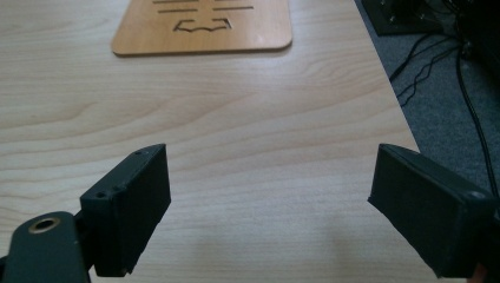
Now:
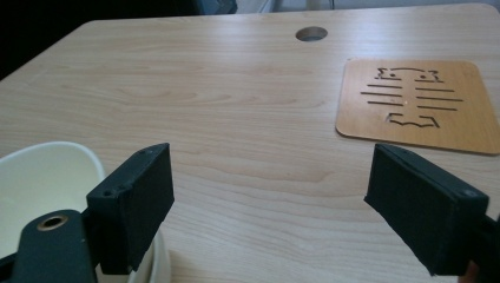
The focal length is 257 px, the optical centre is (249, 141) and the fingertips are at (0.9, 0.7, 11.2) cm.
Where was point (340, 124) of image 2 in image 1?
[116, 42]
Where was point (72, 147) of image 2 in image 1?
out of view
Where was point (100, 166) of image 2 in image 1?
out of view
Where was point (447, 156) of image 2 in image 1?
[234, 59]
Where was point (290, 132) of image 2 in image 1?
[52, 63]
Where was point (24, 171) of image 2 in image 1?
out of view
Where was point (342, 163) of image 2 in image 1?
[110, 89]
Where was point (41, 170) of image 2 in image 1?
out of view
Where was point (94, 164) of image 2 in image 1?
out of view
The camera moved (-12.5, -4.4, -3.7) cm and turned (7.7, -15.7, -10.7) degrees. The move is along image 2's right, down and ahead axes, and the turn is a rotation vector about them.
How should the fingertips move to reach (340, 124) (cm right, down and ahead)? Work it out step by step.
In image 1: (116, 42)
Lens distortion: small
Corrected for the turn = (116, 42) rotated by (-7.7, 15.7, 10.7) degrees = (214, 73)
Shift in x = 214 - 340 = -126 px
Pixels from centre = 214 - 249 = -35 px
Depth = (focal length · move right - pixels from centre · move ahead) / shift = (257 · (-12.5) - (-35) · (-3.7)) / (-126) = (-3212.5 - 129.5) / (-126) = -3342 / (-126) = 26.5 cm
Right of the camera = (x - centre x) · depth / focal length = (340 - 249) · 26.5 / 257 = 9.4 cm
Down from the camera = (y - centre y) · depth / focal length = (124 - 141) · 26.5 / 257 = -1.8 cm
From the fingertips = (right, down, depth) - fingertips = (9.4, -1.8, 26.5) - (0.9, 0.7, 11.2) = (8.5, -2.5, 15.3) cm
Would the fingertips close on that exact spot? no
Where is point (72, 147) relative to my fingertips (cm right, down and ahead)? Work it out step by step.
In image 1: out of view, so can't triangulate
Depth ≈ 13.9 cm
Right of the camera = (x - centre x) · depth / focal length = (72 - 249) · 13.9 / 257 = -9.6 cm
Down from the camera = (y - centre y) · depth / focal length = (147 - 141) · 13.9 / 257 = 0.3 cm
From the fingertips = (right, down, depth) - fingertips = (-9.6, 0.3, 13.9) - (0.9, 0.7, 11.2) = (-10.5, -0.4, 2.7) cm
Would the fingertips close on that exact spot? no
